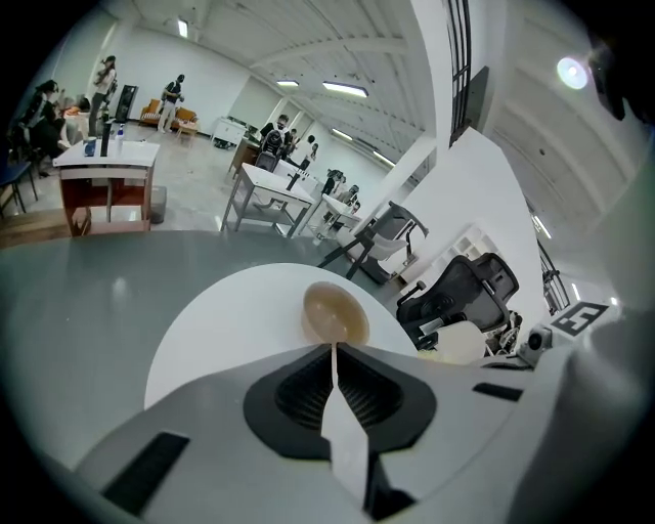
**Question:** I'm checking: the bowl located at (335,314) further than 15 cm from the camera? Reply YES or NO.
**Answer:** YES

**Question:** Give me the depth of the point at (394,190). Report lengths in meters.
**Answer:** Estimated at 2.352 m.

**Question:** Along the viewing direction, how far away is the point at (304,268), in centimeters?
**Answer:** Estimated at 33.5 cm.

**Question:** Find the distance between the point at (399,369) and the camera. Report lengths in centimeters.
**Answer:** Roughly 6.9 cm.

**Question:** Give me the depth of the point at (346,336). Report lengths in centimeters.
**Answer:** Approximately 23.4 cm.

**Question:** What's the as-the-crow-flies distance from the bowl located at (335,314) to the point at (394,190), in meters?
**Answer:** Straight line: 2.711 m.

